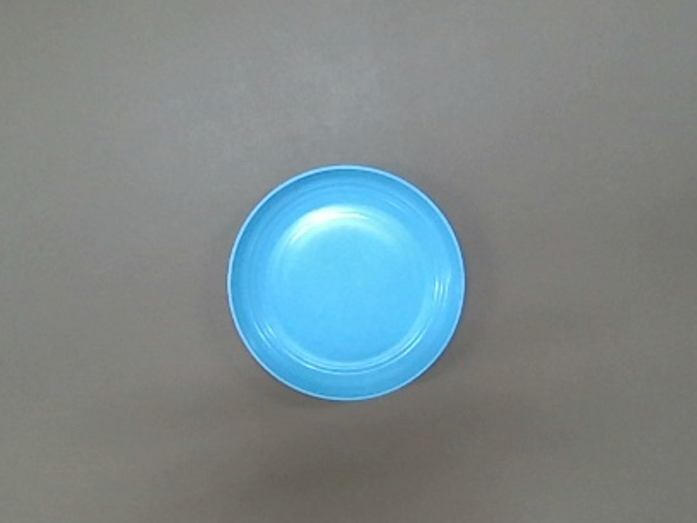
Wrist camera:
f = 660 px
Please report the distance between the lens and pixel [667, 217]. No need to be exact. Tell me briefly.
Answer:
I'd estimate 58 cm.
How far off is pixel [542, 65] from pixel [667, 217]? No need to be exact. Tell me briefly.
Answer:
Just about 17 cm.
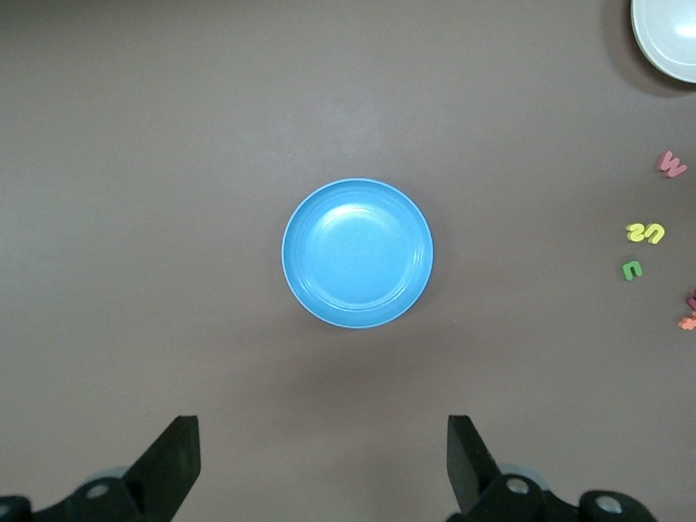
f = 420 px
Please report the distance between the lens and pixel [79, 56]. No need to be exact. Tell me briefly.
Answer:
I'd estimate 53 cm.
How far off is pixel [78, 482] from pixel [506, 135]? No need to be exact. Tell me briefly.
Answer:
Just about 78 cm.
